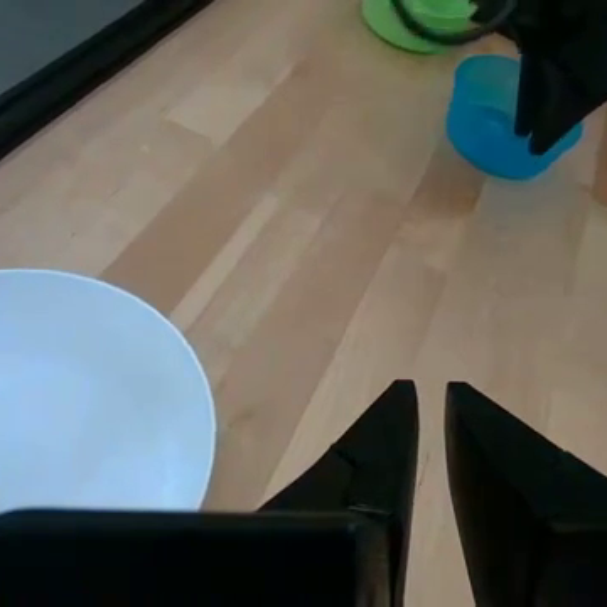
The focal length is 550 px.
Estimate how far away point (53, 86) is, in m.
0.36
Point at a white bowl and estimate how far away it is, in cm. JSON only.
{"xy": [22, 395], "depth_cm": 25.8}
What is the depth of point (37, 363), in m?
0.26
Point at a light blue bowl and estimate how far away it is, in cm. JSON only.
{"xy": [486, 142], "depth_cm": 45.1}
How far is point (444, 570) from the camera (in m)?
0.28
